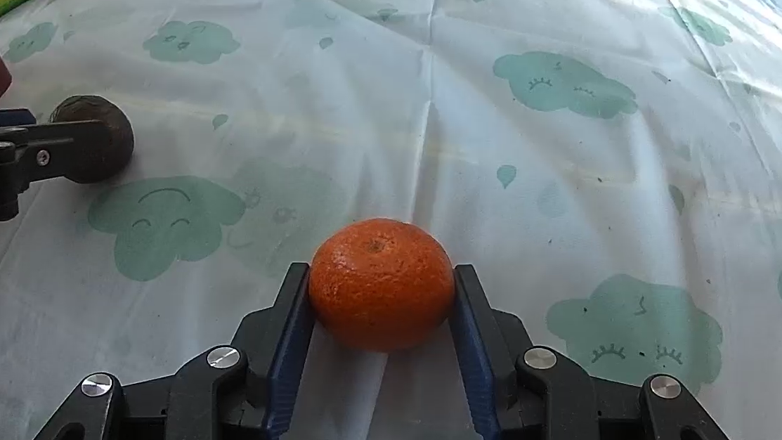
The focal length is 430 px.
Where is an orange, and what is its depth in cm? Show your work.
Position in the image: (380, 278)
Opposite edges: (308, 285), (453, 285)
Span in pixels = 453 - 308 = 145 px
Physical span ≈ 3.6 cm
Distance = focal length * physical span / span in pixels = 430 * 3.6 / 145 = 10.7 cm
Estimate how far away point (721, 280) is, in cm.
12.1
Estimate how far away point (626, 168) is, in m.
0.155
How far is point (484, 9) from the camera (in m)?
0.233
